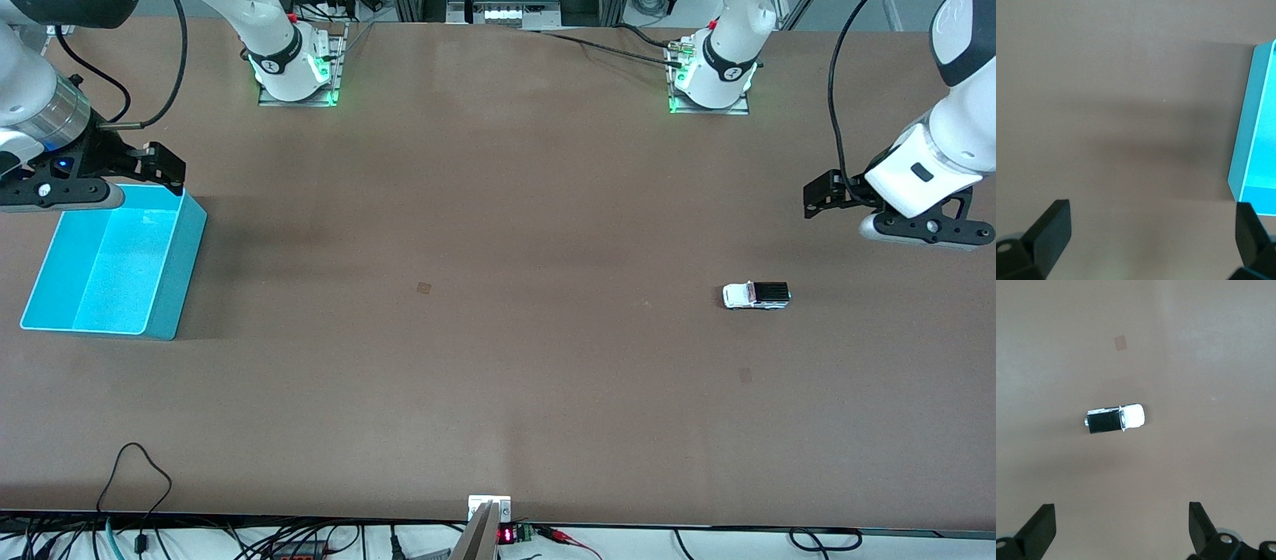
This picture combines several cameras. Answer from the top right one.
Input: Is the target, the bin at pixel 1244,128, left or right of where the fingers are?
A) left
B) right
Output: B)
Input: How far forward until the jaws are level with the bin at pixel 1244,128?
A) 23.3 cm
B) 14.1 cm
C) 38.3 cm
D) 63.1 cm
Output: C)
